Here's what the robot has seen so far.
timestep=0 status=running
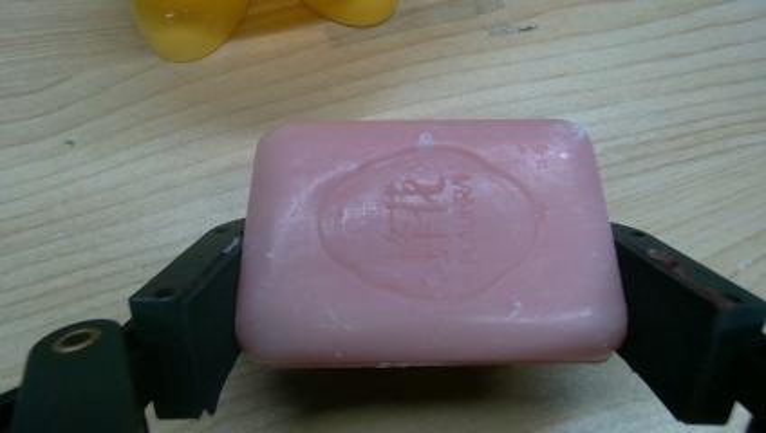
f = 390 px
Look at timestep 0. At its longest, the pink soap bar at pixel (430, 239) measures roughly 71 mm.
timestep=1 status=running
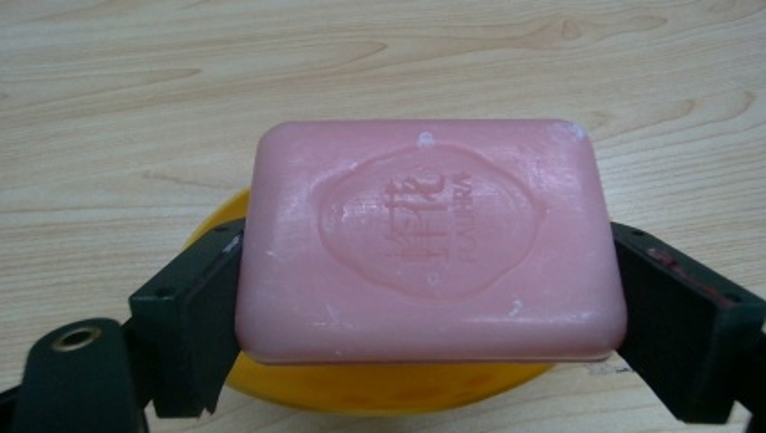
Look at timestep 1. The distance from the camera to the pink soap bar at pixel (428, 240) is 76 mm.
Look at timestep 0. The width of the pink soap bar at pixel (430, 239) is 47 mm.
